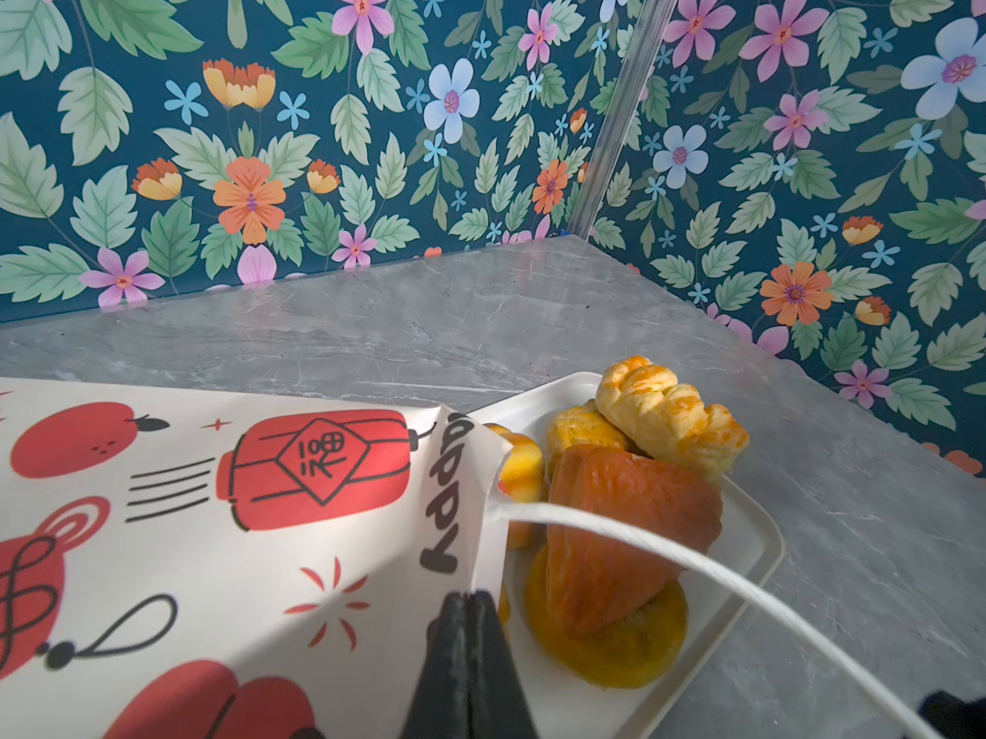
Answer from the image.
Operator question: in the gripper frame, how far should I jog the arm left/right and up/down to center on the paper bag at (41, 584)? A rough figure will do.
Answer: Left: 5in, down: 1in.
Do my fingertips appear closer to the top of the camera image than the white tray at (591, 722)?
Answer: Yes.
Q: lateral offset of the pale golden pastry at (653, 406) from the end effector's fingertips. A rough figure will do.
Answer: Right: 6in.
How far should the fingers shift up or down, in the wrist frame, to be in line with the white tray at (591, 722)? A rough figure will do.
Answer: Down: 7in.
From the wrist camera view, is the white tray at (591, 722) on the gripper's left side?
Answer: No.
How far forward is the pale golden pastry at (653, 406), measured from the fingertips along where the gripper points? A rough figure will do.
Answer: 9in.
